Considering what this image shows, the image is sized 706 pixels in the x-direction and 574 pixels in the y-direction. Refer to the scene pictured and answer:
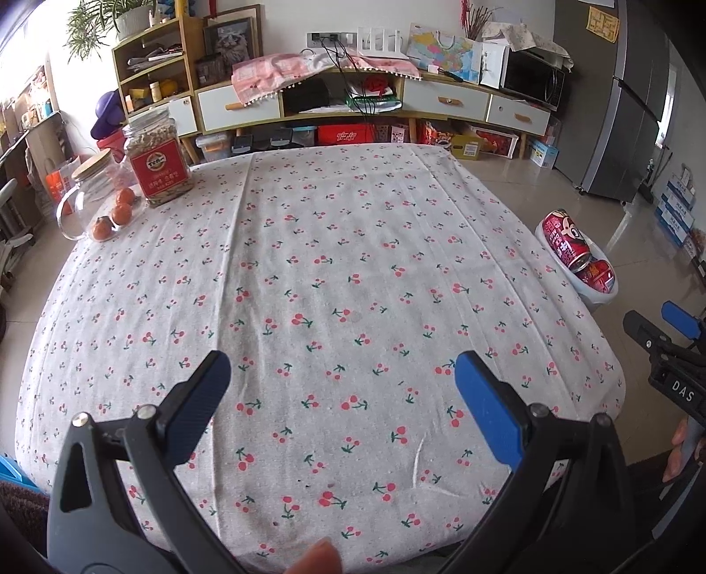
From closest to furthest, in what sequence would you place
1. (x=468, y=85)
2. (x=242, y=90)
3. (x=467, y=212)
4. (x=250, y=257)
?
(x=250, y=257) < (x=467, y=212) < (x=242, y=90) < (x=468, y=85)

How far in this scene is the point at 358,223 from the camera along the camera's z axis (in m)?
0.325

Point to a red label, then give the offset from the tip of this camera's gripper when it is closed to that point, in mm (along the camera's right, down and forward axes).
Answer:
(157,165), offset (-287, -209, 194)

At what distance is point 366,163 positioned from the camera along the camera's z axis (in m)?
0.431

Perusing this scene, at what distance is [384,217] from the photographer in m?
0.331

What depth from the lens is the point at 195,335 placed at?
21.8 centimetres

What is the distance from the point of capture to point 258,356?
0.212m

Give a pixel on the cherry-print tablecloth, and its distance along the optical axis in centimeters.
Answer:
(308,274), 27.1 centimeters

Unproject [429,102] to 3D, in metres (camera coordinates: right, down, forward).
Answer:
(0.415, -0.830, 1.043)

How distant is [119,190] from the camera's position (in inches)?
13.62

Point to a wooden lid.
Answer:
[92,164]

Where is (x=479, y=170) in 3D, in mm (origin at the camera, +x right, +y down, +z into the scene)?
(674, -524, 1136)

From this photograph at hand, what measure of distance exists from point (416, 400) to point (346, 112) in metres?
1.202

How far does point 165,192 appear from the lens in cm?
36.1

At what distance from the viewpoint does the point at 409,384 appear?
19.5 centimetres

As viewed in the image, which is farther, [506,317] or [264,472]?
[506,317]

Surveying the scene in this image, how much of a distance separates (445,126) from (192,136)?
4.156ft

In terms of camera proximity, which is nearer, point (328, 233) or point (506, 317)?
point (506, 317)

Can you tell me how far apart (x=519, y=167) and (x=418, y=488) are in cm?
165.4

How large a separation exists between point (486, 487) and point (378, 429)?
9.9 cm
